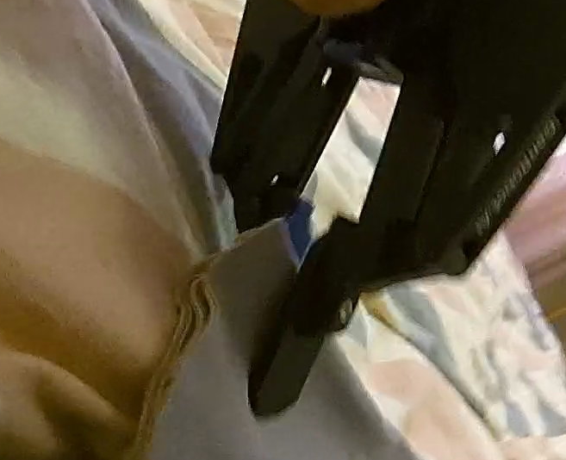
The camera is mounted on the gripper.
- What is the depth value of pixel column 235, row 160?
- 22.6 cm.
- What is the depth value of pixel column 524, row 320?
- 116.9 cm.
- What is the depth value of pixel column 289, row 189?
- 23.0 cm.
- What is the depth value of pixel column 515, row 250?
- 235.4 cm.
